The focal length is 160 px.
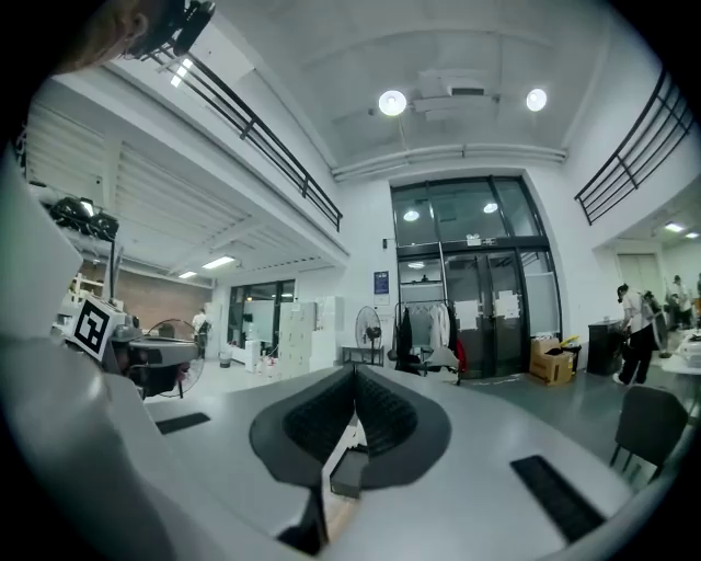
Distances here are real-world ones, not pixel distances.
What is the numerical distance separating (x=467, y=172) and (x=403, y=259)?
2.78m

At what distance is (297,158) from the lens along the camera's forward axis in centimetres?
259.7

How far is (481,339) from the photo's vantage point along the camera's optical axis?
2715 millimetres

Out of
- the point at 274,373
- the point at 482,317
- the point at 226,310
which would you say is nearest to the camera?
the point at 482,317

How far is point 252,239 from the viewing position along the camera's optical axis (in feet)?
9.14

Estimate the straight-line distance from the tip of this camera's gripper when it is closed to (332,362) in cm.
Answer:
303.4

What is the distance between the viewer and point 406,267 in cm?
349.4

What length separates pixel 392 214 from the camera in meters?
3.51

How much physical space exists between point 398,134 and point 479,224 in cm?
307.9

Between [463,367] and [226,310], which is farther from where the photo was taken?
[226,310]

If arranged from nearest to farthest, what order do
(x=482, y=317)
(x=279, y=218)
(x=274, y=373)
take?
(x=279, y=218) < (x=482, y=317) < (x=274, y=373)

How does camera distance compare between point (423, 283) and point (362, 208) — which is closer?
point (423, 283)

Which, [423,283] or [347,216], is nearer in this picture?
[423,283]

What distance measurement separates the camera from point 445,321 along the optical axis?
247.5cm

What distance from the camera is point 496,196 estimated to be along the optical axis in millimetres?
3015

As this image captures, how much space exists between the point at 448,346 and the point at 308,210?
301.6 centimetres

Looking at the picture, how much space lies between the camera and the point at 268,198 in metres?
1.67

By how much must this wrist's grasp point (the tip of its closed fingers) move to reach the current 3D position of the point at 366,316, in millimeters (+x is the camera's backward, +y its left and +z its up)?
(-2843, -216, -504)

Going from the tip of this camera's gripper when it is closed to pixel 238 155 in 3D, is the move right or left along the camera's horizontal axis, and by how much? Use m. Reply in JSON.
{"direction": "left", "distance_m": 1.122}

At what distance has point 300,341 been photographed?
3.18 metres

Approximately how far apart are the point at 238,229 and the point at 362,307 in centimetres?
260.8

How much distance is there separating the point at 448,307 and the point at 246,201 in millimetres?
3208

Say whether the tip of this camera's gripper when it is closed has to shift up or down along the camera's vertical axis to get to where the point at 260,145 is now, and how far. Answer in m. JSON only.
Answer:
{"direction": "up", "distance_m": 1.943}

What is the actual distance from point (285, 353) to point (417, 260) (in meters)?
3.50

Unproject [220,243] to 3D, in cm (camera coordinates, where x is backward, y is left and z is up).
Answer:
(-243.1, 237.5, 73.5)

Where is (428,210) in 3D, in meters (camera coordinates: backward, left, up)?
(-3.610, -1.781, 1.789)

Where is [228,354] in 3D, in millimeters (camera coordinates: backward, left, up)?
(-3911, 3648, -2001)
